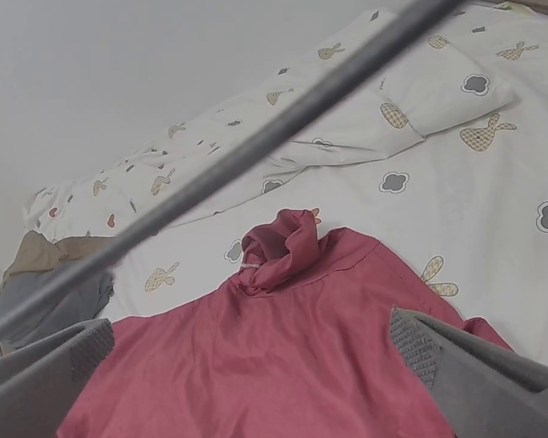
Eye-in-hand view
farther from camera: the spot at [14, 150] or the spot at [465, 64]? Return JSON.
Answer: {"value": "spot at [14, 150]"}
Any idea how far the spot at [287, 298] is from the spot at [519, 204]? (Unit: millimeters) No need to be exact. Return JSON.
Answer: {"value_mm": 304}
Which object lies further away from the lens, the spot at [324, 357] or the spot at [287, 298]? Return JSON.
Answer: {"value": "spot at [287, 298]"}
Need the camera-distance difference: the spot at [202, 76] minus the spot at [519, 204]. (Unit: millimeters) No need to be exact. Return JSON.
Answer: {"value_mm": 661}
